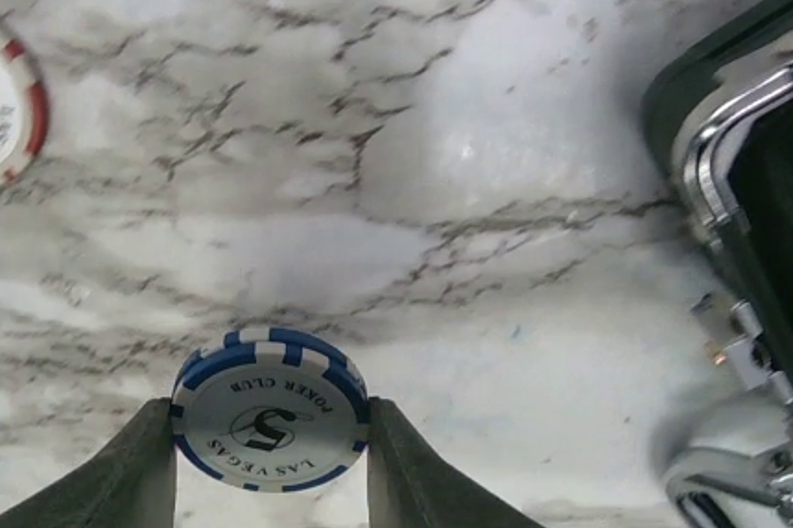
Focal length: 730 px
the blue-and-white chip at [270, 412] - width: 39 mm
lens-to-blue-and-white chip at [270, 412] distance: 140 mm
